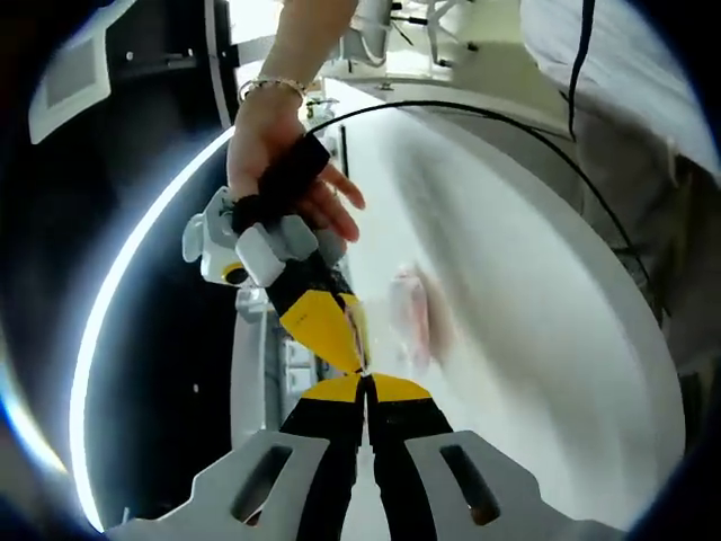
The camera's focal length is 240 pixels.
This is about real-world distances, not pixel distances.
<question>I want to know how far pixel column 296, row 369 is from pixel column 239, row 353. Tell me briefly.</question>
<answer>About 1.48 m.</answer>
<question>I want to know how far pixel column 177, row 293 is from pixel column 290, row 361. Tell me briefly.</question>
<answer>About 1.90 m.</answer>
<question>I want to know how far pixel column 189, row 167 is from pixel column 257, row 411. Tell me briefly.</question>
<answer>About 3.49 m.</answer>
<question>How far does the camera sit from pixel column 257, row 411? Tell me briefly.</question>
<answer>Close to 2.66 m.</answer>
<question>Are the camera and pixel column 239, row 353 less than 1.3 m apart? Yes or no?</question>
<answer>no</answer>
